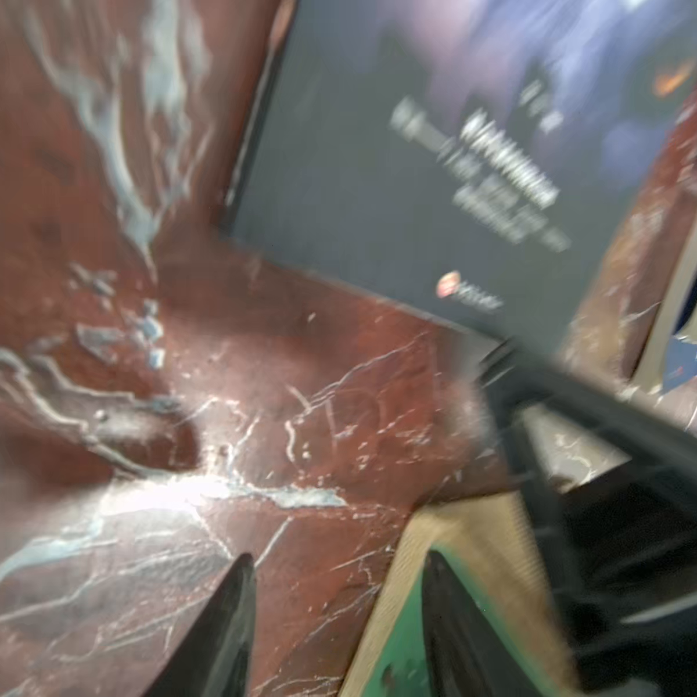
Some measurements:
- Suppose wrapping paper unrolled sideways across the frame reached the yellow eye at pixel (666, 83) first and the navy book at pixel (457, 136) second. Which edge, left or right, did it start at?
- right
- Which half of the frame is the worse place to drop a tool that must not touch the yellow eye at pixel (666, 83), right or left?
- right
